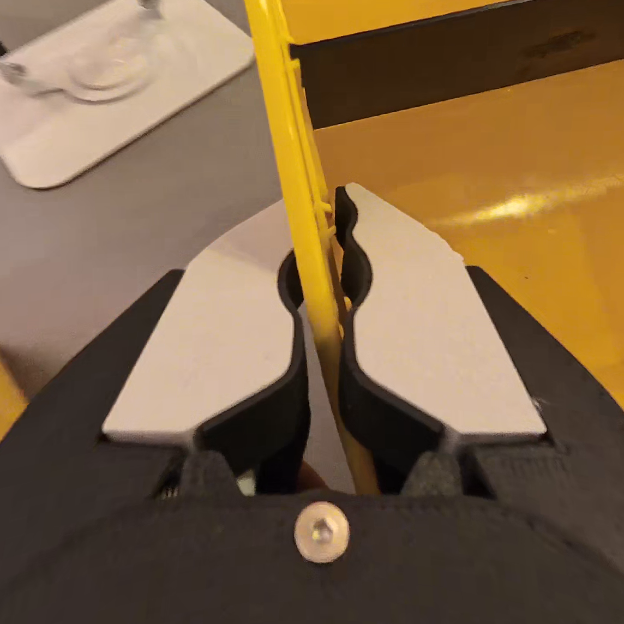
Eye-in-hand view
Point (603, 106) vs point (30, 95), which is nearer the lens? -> Point (603, 106)
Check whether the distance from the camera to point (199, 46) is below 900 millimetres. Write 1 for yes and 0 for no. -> 1
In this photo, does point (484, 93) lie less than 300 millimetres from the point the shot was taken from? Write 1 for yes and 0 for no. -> 1
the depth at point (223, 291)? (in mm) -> 89 millimetres
